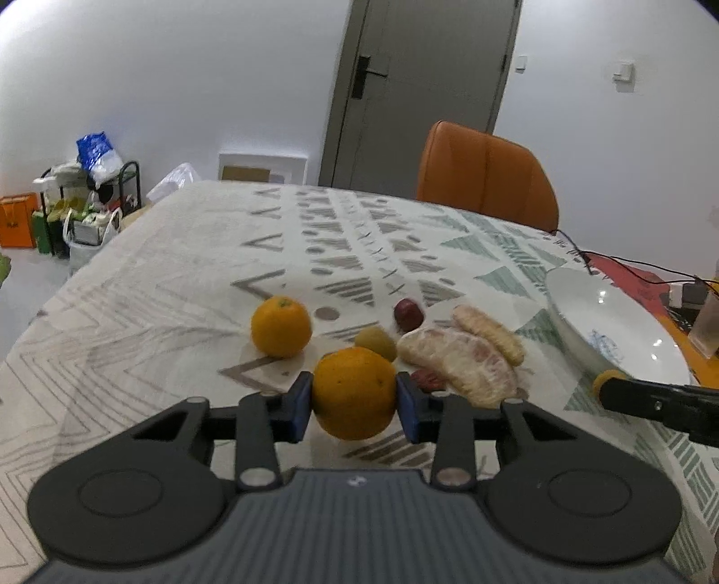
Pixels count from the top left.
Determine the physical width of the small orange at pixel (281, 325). Just about 37 millimetres.
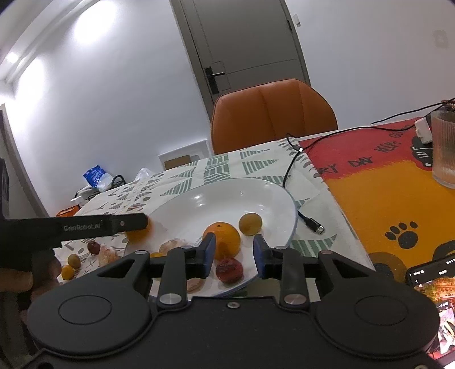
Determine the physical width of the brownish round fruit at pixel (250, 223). Just about 26 millimetres.
